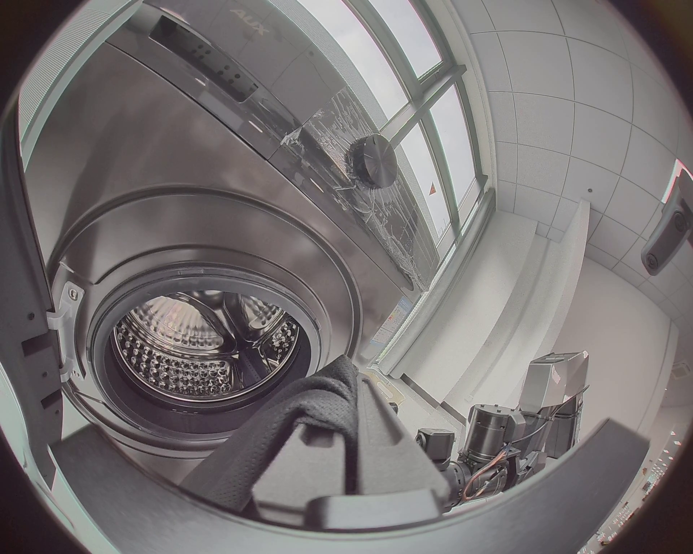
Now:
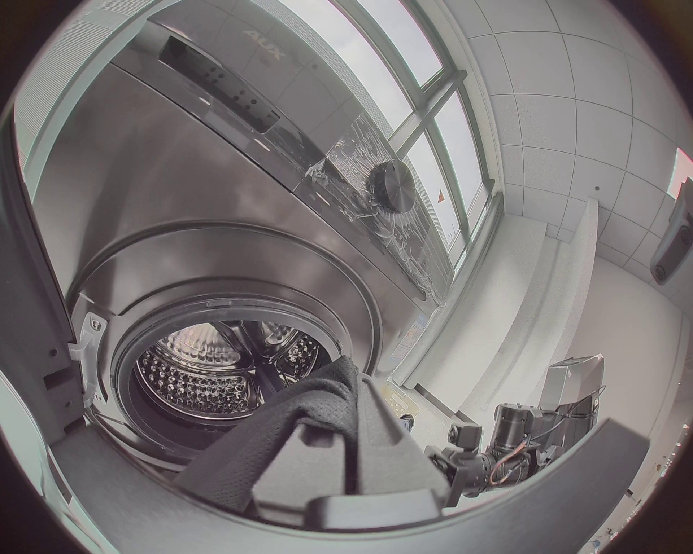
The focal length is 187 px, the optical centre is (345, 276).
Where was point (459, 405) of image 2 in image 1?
[444, 396]
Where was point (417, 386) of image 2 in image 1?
[403, 376]
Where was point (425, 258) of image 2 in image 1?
[406, 237]
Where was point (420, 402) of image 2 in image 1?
[405, 391]
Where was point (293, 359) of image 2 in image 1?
[277, 344]
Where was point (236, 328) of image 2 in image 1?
[219, 311]
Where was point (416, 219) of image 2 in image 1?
[399, 198]
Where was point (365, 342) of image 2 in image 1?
[345, 324]
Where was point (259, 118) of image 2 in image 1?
[241, 92]
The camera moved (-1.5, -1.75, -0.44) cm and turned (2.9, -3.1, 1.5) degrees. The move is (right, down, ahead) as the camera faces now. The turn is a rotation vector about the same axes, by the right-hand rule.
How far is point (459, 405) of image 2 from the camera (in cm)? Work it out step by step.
Match in image 1: (444, 396)
Lens distortion: too large to triangulate
Depth by eye ~ 167.7 cm
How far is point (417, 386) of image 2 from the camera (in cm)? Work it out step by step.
Match in image 1: (403, 376)
Lens distortion: too large to triangulate
Depth by eye ~ 201.9 cm
